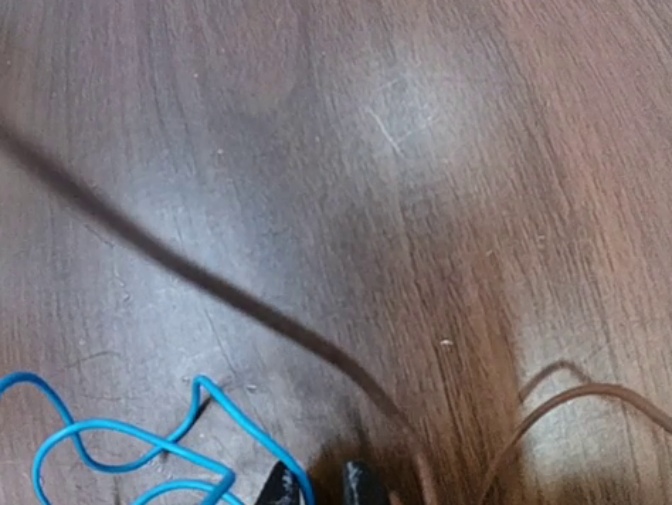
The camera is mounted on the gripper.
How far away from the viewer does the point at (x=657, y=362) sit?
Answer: 3.4 inches
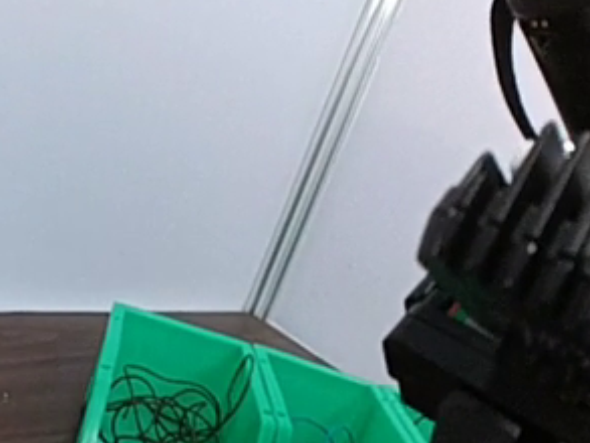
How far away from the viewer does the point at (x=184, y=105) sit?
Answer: 29.3 inches
